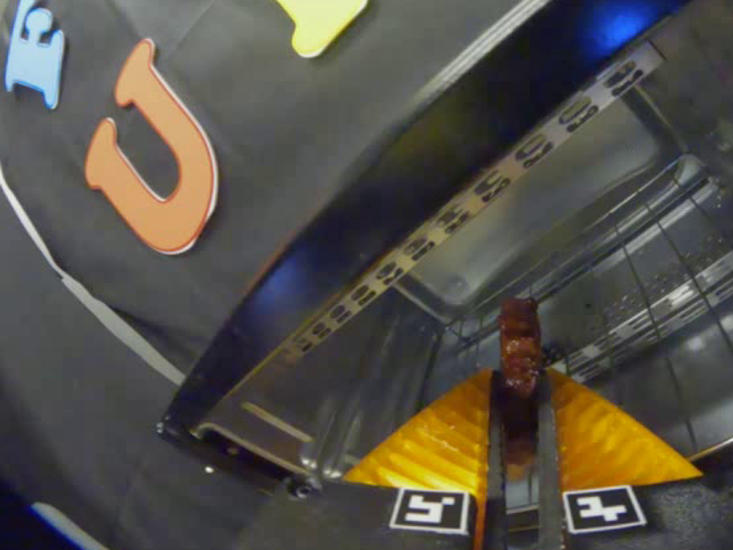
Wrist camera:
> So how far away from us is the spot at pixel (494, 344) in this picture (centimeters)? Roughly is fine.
29 cm
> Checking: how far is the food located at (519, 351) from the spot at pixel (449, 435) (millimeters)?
40 mm
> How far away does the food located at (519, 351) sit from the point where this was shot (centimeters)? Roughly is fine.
13 cm
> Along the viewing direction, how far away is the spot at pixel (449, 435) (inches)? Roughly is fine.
4 in
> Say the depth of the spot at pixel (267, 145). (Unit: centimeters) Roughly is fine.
49 cm
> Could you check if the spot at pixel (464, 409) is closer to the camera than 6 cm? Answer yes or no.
No
